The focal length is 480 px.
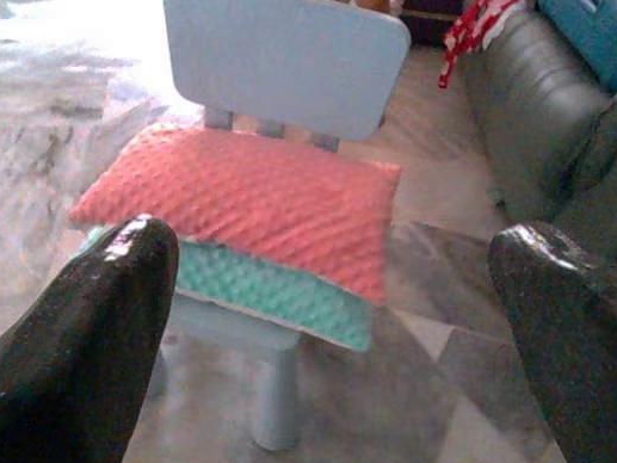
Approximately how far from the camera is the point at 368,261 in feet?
1.96

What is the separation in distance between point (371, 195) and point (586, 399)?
583 mm

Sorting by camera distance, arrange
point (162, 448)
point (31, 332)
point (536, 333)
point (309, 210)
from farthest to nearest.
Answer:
point (162, 448) → point (309, 210) → point (536, 333) → point (31, 332)

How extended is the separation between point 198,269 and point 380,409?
1.595ft

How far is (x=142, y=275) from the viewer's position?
82 mm

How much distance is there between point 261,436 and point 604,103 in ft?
2.85

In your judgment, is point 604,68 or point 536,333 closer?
point 536,333

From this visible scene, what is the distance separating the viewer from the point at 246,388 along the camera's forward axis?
933 millimetres

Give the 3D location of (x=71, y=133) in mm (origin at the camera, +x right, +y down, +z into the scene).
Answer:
(-732, -303, 1469)

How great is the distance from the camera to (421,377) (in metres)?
0.99

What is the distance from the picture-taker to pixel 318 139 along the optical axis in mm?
756

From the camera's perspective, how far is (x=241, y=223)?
0.61m

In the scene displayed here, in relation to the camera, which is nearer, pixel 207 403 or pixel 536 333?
pixel 536 333

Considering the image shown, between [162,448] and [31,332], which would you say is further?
[162,448]

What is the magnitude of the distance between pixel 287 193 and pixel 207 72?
0.846ft

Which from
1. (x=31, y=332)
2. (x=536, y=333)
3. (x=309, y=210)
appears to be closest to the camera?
(x=31, y=332)

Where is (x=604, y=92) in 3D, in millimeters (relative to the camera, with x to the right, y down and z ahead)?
(586, -276, 963)

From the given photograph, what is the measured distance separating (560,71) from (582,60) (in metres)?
0.06

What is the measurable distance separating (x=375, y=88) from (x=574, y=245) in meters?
0.64

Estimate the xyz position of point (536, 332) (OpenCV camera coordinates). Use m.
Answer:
(0.041, 0.018, 0.089)

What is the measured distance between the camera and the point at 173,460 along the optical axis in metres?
0.84

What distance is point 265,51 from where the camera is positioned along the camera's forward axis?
696 mm

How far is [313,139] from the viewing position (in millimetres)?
763
